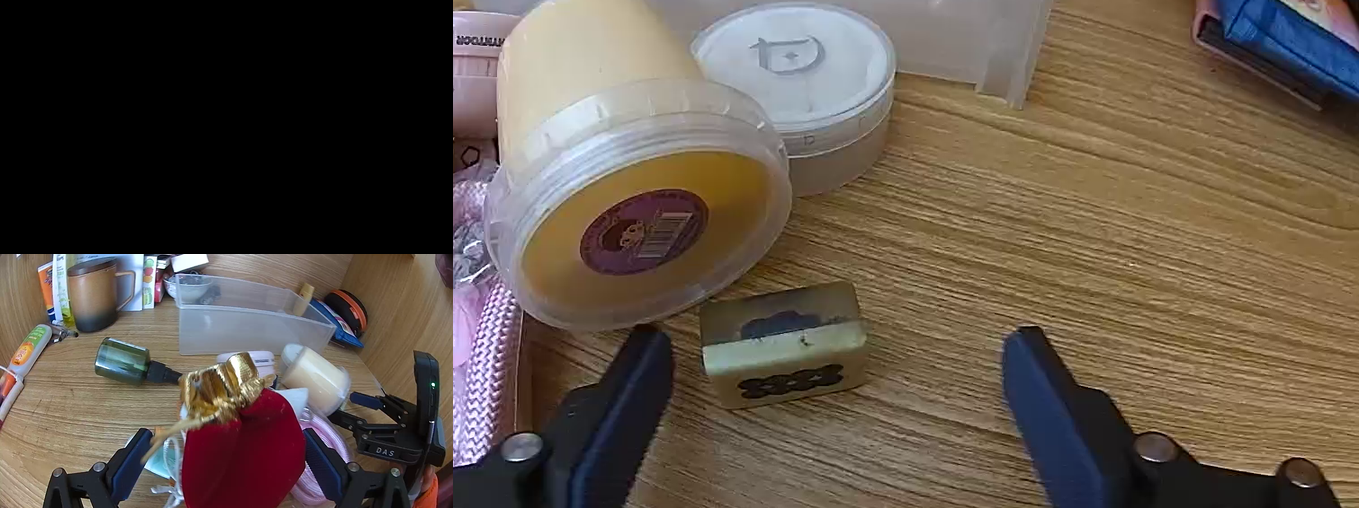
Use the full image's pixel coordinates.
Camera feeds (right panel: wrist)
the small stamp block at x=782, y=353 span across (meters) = 0.03
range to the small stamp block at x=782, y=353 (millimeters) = 109
